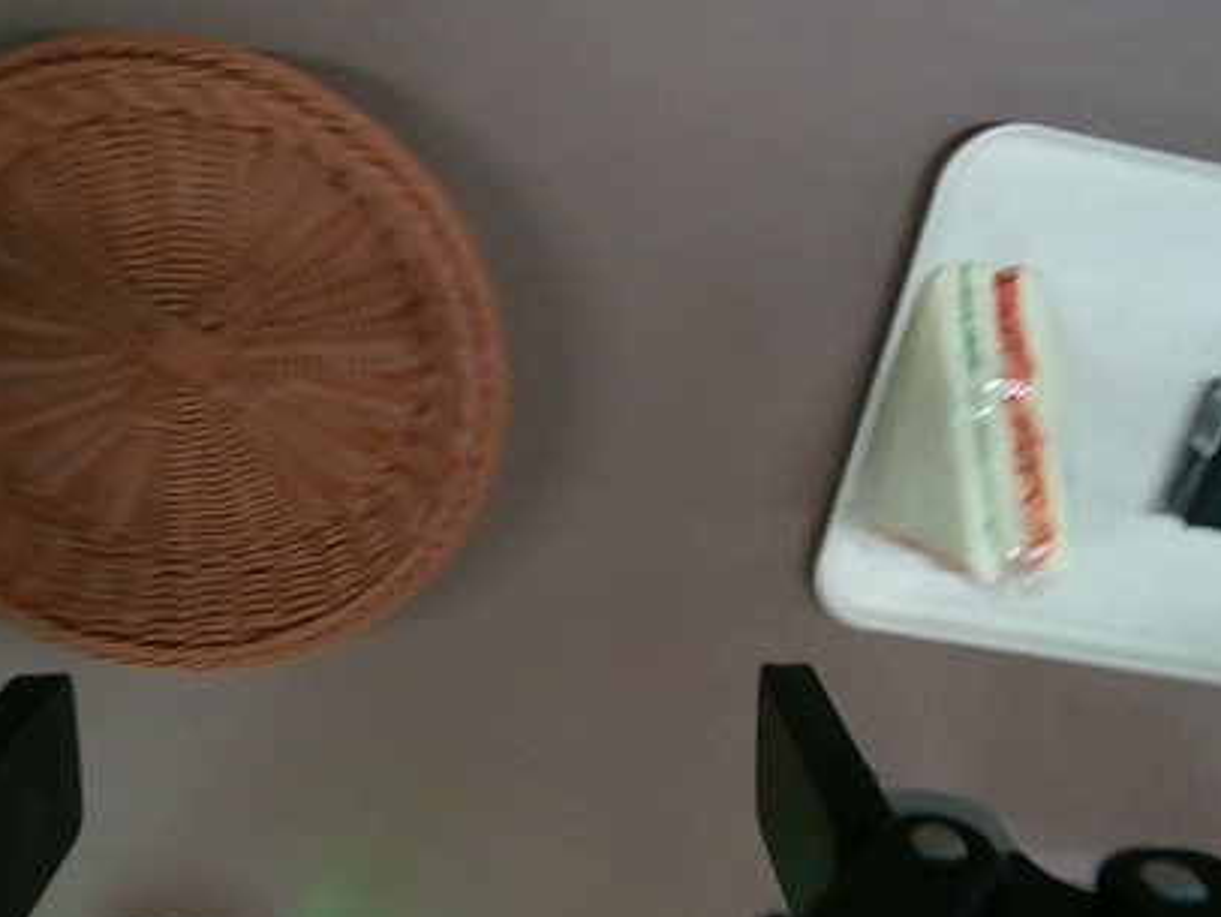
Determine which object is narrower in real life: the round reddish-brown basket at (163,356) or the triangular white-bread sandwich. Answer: triangular white-bread sandwich
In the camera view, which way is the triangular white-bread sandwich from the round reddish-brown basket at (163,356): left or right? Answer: right
